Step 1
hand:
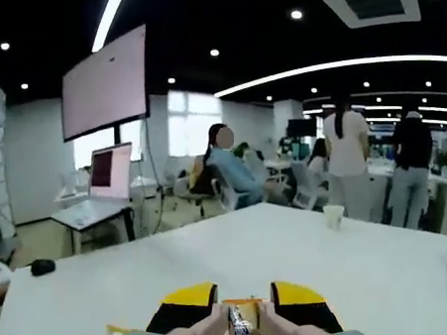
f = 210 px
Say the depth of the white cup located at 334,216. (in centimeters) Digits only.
63.1

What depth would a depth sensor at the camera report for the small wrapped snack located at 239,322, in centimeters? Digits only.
9.1

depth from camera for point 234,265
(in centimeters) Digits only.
49.5

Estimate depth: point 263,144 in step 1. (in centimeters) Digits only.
612.8

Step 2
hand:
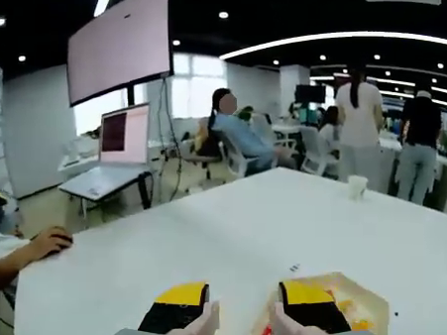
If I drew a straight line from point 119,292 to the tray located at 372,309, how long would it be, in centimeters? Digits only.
44.7

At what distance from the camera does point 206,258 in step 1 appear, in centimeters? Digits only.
54.1

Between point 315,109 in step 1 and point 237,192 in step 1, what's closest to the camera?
point 237,192 in step 1

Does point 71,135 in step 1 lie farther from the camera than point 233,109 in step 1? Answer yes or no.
no

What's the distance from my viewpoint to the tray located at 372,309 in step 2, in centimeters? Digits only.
20.7

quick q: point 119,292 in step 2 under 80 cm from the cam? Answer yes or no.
yes

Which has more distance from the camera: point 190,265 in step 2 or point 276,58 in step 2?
point 276,58 in step 2

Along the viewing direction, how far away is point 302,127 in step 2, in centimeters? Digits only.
206.3

